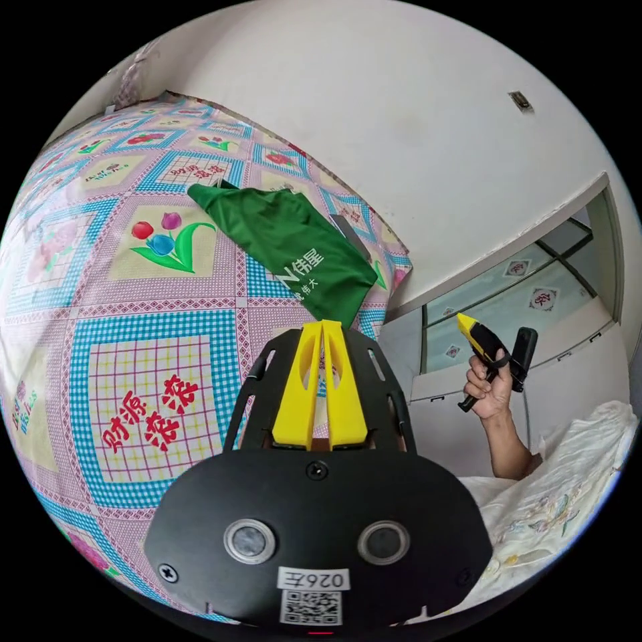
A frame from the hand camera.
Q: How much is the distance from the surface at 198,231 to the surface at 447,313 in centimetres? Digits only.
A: 286.7
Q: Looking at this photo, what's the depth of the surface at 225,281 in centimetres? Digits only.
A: 29.6
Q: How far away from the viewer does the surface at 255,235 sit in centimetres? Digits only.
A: 34.6
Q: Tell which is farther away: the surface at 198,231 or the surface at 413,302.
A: surface at 413,302
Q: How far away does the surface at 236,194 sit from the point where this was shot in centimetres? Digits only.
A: 32.4
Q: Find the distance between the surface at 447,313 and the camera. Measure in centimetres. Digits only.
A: 233.5
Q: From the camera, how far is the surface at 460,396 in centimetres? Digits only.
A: 133.5
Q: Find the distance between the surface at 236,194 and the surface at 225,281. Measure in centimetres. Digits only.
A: 20.8
